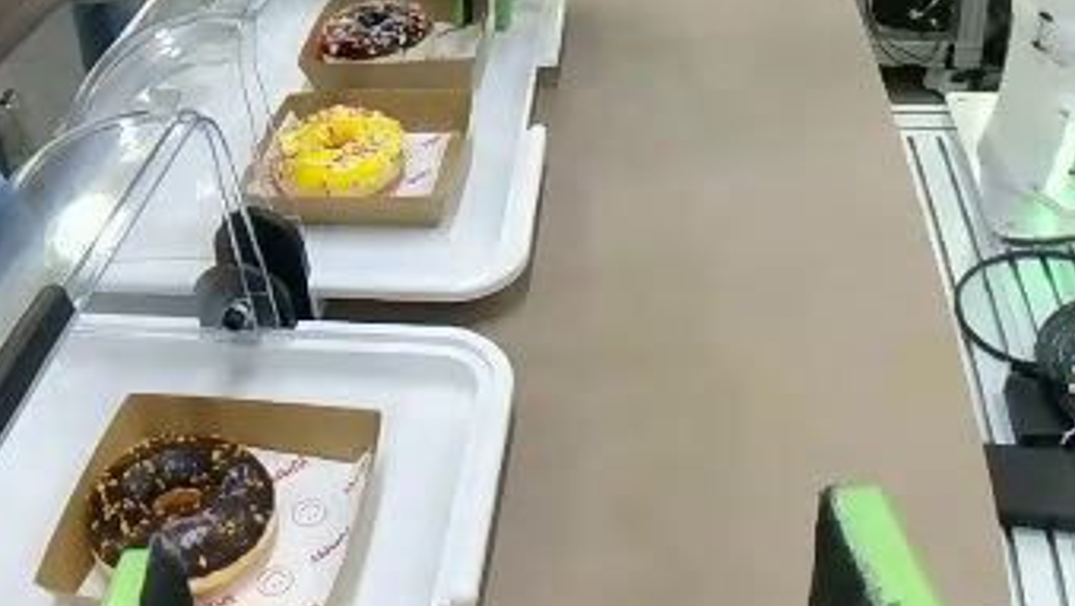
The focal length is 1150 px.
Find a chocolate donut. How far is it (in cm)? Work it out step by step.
Location: (191, 490)
Edge pixels: (90, 513), (274, 513)
Size in pixels = 274 - 90 = 184 px
Actual size ≈ 8.9 cm
Depth = focal length · actual size / size in pixels = 1150 · 8.9 / 184 = 55.6 cm
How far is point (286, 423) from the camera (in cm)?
58.2
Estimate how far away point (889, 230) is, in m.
0.691
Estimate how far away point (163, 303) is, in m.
0.684
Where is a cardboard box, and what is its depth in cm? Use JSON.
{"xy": [340, 436], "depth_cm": 57.8}
